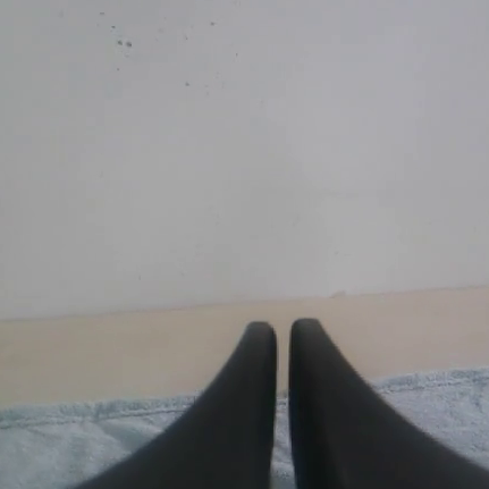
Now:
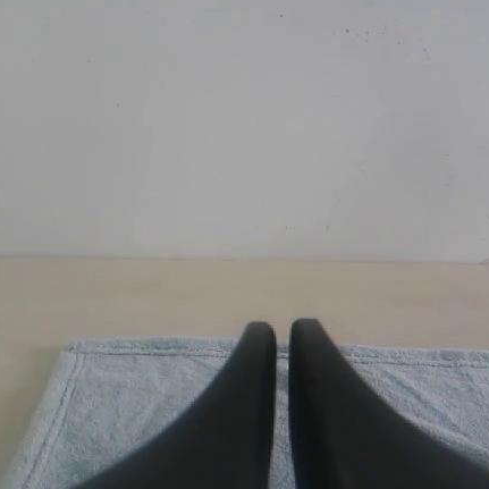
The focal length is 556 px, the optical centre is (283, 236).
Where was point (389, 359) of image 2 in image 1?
hidden
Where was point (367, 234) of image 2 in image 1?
[222, 278]
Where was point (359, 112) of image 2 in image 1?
[204, 161]
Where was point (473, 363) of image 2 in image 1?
hidden
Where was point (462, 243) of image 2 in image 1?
[313, 280]
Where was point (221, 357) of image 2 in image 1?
[63, 422]
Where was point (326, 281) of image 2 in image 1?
[182, 329]
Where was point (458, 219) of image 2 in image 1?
[307, 258]
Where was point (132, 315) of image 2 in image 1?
out of view
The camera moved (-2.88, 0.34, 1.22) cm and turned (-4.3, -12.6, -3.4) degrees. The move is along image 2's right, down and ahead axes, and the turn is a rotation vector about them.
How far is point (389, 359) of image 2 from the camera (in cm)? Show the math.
Match in image 1: hidden, so can't triangulate
Estimated depth ~ 52.9 cm
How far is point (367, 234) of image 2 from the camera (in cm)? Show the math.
Match in image 1: (222, 278)
Lens distortion: small
Without the rotation = (222, 278) rotated by (4.3, 12.6, 3.4) degrees = (344, 236)
Parallax in x = 344 - 367 = -23 px
Pixels from centre = 344 - 283 = 61 px
Depth = (focal length * move right - pixels from centre * move ahead) / parallax = (556 * (-2.88) - 61 * 1.22) / (-23) = (-1601.28 - 74.42) / (-23) = -1675.7 / (-23) = 72.9 cm
